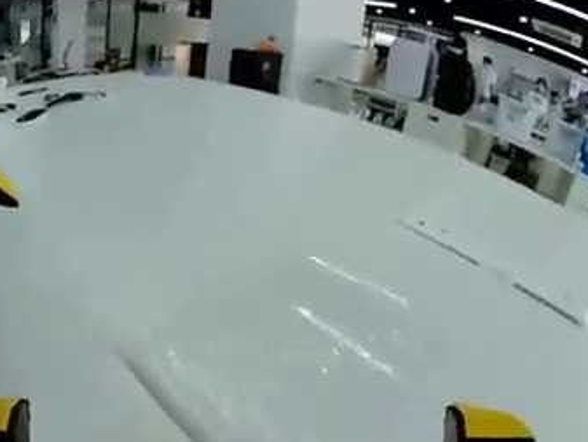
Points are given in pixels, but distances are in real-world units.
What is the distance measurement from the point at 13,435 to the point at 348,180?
1.920 feet

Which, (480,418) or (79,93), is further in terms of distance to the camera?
(79,93)

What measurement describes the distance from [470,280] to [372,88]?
2.211 metres

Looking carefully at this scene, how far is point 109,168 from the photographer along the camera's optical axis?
1.597 ft

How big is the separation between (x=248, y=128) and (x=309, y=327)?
2.057ft

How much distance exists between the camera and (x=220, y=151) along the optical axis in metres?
0.633

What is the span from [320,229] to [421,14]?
6.112 m

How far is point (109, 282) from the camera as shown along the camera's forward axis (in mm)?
278

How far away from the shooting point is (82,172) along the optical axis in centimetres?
46.4

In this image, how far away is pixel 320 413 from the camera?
210 millimetres

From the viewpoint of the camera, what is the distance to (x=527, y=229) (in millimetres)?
593

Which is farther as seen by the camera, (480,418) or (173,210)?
(173,210)

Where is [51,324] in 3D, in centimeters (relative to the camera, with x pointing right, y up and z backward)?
(-17.4, -7.6, -21.9)

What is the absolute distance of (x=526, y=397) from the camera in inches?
9.45

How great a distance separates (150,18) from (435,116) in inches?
203.55

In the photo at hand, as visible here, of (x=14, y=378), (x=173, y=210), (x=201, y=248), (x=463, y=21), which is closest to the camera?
(x=14, y=378)

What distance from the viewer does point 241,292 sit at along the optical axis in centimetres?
30.4

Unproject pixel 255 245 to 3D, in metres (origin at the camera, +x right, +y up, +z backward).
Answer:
(-0.039, -0.025, -0.375)

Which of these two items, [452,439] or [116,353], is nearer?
[452,439]

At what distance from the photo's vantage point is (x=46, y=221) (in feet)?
1.101

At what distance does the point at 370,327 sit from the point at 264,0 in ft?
9.003

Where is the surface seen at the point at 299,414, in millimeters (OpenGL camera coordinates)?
(7, -120, -207)

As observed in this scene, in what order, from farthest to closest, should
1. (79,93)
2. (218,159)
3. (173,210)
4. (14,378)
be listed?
(79,93), (218,159), (173,210), (14,378)
